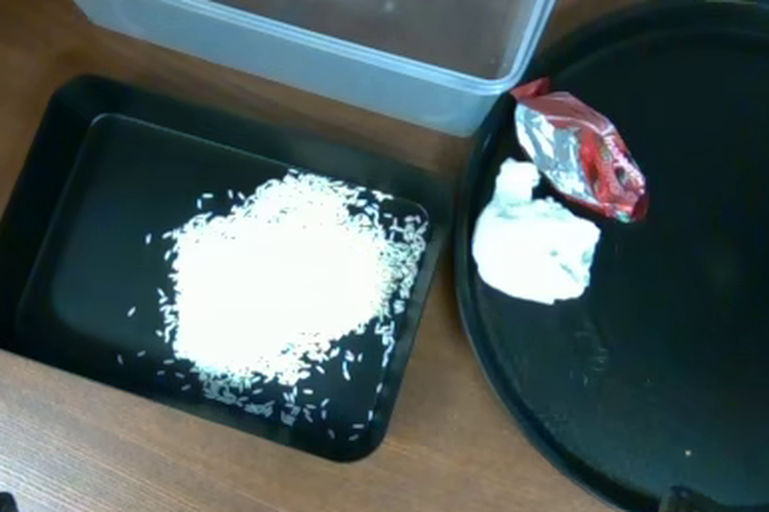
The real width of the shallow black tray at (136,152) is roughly 19.4 cm.
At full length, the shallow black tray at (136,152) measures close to 27.2 cm.
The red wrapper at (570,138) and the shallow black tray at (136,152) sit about 29.0 cm from each other.
